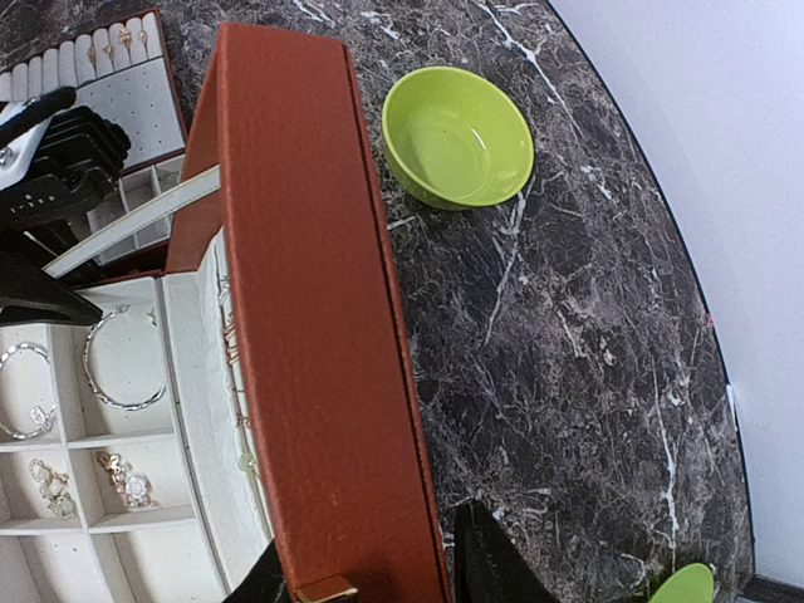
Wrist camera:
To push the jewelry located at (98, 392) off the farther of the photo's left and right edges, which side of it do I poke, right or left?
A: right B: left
B
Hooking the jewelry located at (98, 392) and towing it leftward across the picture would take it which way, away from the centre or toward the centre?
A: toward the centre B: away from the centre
B
